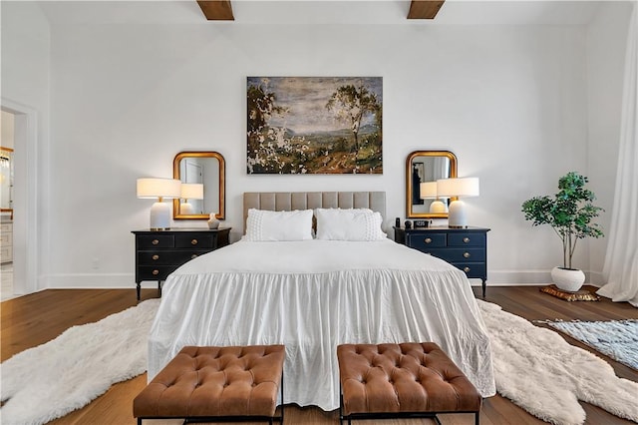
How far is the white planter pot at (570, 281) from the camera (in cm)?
357.8
